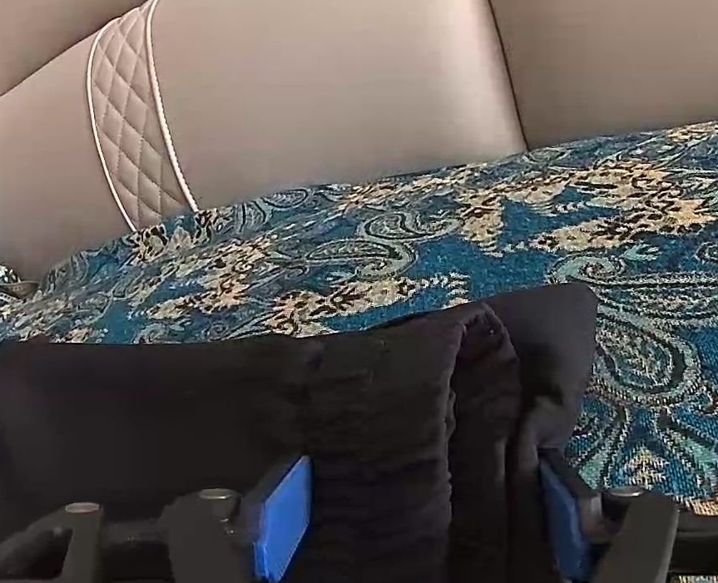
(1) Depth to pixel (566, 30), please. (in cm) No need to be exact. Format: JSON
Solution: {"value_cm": 43}
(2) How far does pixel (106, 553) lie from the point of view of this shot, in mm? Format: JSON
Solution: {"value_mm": 78}
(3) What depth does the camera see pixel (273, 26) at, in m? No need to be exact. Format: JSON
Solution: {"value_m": 0.49}
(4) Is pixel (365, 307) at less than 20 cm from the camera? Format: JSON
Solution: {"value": false}
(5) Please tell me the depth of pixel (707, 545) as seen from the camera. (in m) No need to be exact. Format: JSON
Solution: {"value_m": 0.07}
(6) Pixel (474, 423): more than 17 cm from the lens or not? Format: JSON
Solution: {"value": false}
